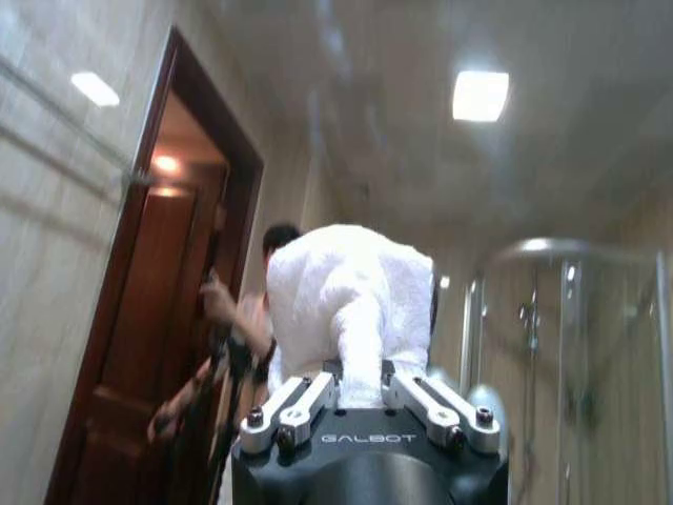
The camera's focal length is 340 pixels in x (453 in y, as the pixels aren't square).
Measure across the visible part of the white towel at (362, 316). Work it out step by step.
Real size ≈ 11.1 cm
Opposite edges: (271, 316), (429, 316)
Apparent size = 429 - 271 = 158 px
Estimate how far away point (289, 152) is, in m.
2.131
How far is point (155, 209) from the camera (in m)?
2.040
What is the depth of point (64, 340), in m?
1.031
